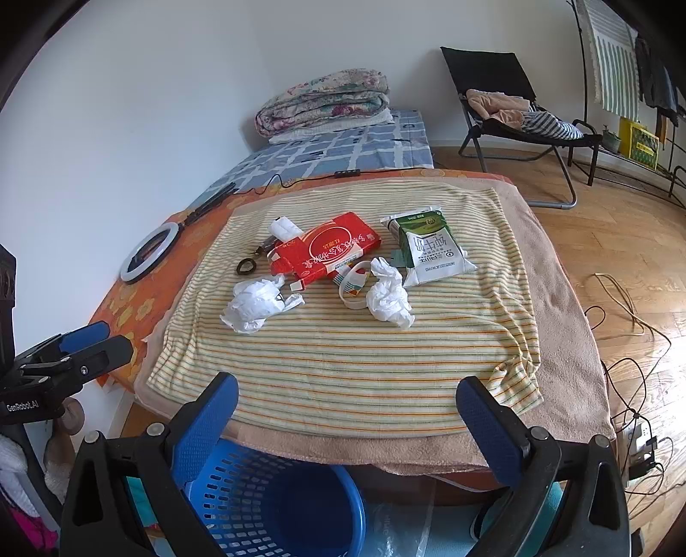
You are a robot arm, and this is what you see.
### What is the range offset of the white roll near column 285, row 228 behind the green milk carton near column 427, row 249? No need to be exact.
3 in.

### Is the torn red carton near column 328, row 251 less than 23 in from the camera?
Yes.

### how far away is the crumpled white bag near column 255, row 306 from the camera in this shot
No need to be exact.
11 in.

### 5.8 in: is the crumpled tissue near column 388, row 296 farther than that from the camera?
Yes.

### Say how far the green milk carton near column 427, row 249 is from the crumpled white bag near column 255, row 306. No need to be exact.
9 in.

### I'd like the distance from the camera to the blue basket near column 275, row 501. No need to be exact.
16 in.

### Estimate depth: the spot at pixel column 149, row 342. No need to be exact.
14 in.

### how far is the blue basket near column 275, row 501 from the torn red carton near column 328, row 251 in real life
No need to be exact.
19 in.

